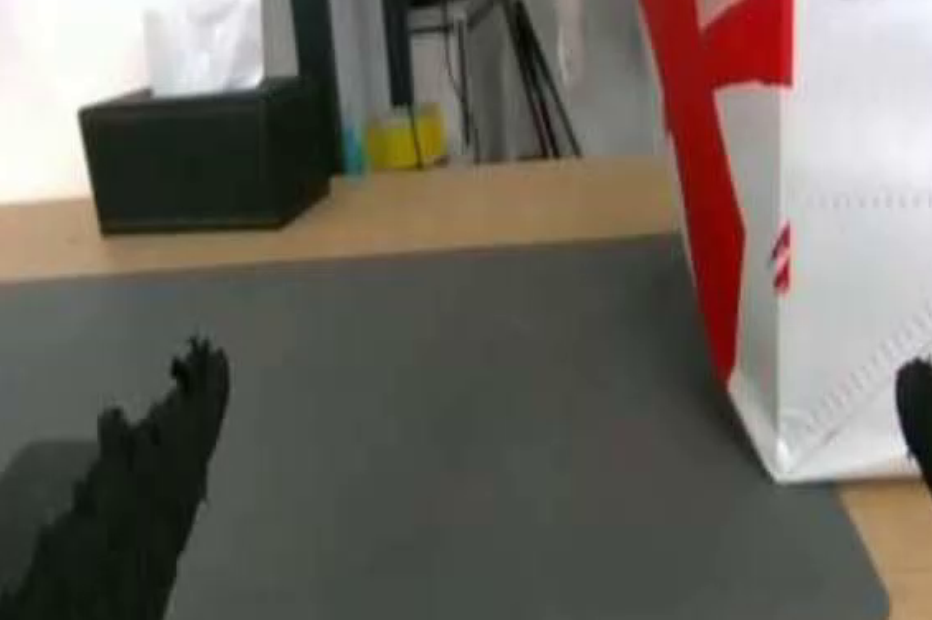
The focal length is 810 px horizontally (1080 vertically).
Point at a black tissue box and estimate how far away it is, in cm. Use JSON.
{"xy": [198, 162], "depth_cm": 76.3}
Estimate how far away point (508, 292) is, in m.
0.584
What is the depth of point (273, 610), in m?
0.338
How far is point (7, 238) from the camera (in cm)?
84.1
